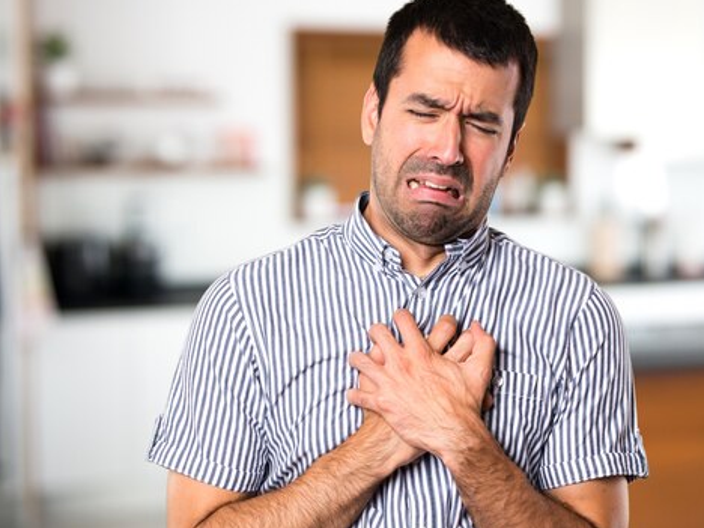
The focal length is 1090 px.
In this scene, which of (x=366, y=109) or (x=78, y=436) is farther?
(x=78, y=436)

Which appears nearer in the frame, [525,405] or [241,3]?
[525,405]

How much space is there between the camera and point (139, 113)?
18.7 feet

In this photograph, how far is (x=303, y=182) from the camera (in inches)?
233

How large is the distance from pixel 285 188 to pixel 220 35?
2.84 ft

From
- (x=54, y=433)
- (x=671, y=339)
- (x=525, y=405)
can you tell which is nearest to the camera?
(x=525, y=405)

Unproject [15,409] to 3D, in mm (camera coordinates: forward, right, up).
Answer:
(4477, -1364, -593)

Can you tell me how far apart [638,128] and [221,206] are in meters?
2.28

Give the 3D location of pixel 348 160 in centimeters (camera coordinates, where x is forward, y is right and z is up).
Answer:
(606, -2, 57)

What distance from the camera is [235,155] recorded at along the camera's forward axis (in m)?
5.76

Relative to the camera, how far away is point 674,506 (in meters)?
3.66

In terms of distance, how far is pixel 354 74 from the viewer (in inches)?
237

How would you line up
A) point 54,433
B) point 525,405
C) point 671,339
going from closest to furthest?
point 525,405 < point 671,339 < point 54,433

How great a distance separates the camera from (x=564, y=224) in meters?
6.29

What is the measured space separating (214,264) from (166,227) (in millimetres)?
318

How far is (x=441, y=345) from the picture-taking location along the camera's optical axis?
53.8 inches

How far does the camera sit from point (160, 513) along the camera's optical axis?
17.2 feet

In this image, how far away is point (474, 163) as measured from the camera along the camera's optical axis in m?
1.35

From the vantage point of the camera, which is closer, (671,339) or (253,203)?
(671,339)

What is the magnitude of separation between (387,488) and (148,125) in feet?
15.1

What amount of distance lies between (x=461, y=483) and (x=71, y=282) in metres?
4.31

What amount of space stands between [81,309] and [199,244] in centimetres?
91

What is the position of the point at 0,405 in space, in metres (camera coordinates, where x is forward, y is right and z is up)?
(4.09, -1.30, -0.52)
